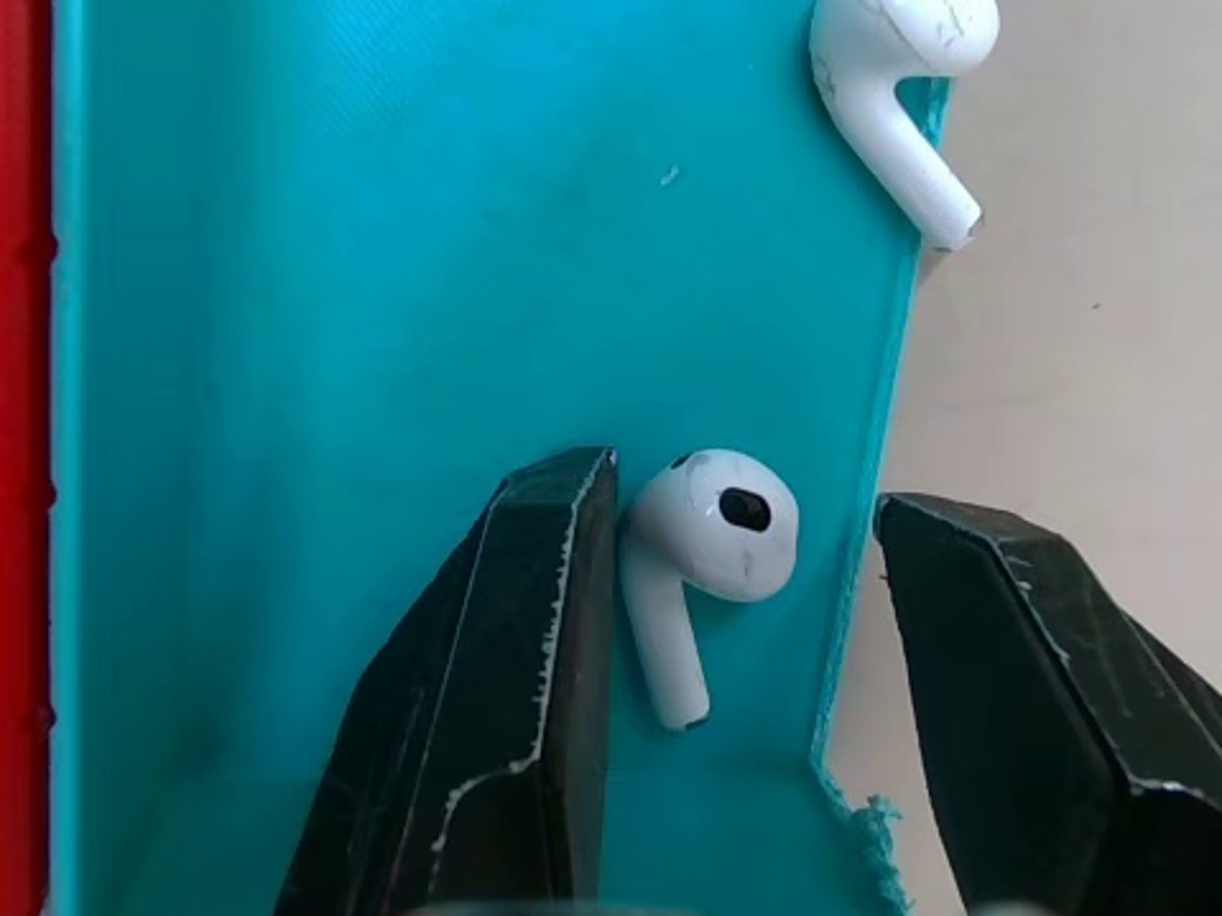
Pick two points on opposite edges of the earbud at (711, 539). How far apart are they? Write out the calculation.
Actual span ~ 2.4 cm
Edges: (640, 659), (758, 462)
Span in the image = sqrt((758 - 640)**2 + (659 - 462)**2) = 230 px
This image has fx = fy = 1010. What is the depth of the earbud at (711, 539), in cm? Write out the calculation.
Depth = focal length * actual span / span in the image = 1010 * 2.4 / 230 = 10.5 cm
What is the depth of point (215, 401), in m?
0.095
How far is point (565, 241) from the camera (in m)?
0.098
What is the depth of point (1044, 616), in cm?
7.1
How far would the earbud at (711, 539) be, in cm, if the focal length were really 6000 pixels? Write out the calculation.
Depth = focal length * actual span / span in the image = 6000 * 2.4 / 230 = 62.6 cm
